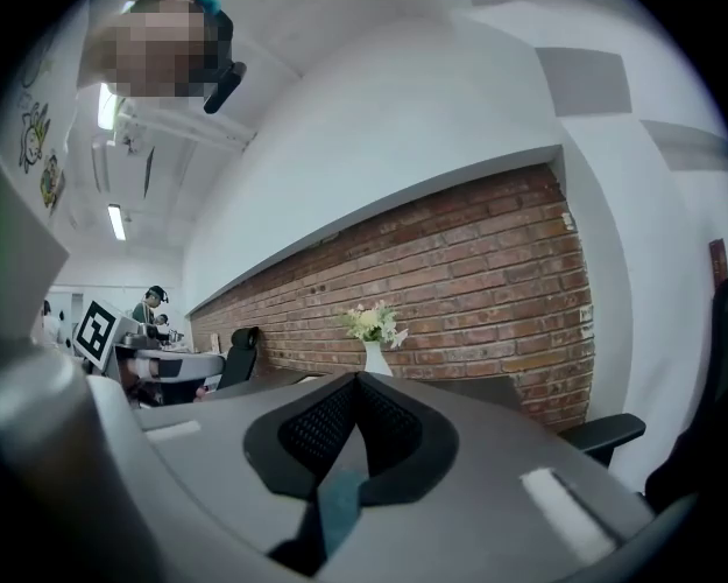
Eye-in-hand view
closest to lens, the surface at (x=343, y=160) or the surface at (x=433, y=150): the surface at (x=433, y=150)
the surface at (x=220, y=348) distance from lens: 175.7 cm
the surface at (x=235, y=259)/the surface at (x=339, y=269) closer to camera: the surface at (x=339, y=269)
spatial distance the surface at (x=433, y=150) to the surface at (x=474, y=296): 50.1 cm
